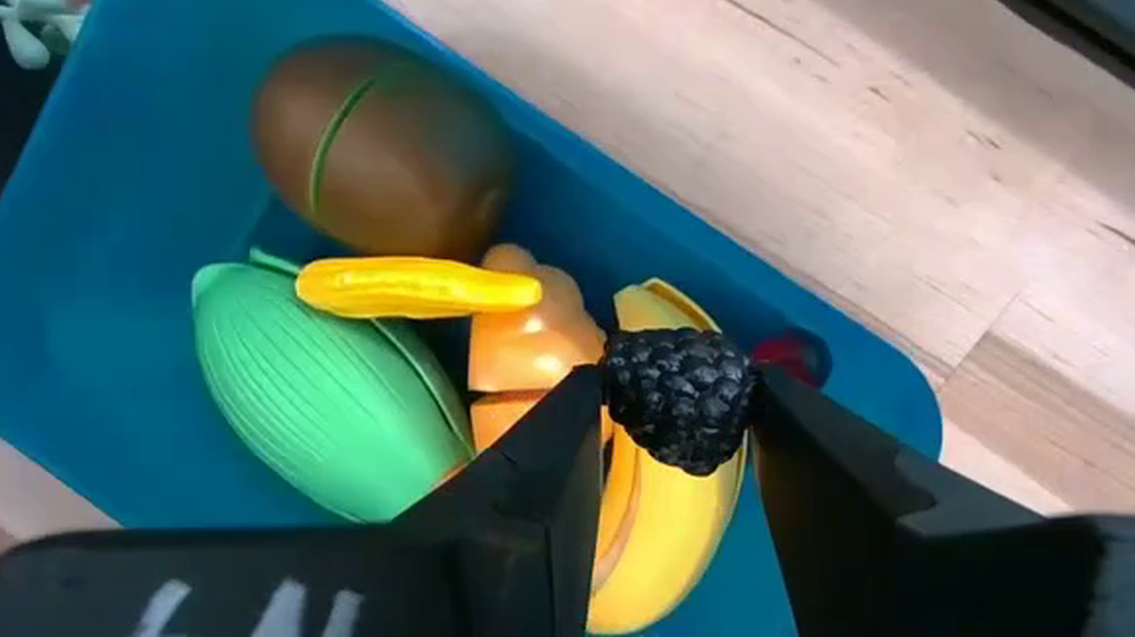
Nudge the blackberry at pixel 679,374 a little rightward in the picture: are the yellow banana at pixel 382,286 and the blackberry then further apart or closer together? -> further apart
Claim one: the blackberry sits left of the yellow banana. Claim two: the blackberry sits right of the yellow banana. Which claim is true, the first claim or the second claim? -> the second claim
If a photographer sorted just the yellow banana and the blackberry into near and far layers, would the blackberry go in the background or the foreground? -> the foreground
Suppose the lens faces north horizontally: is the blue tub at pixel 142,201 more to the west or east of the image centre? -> west
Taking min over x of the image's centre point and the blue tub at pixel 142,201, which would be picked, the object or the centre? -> the object
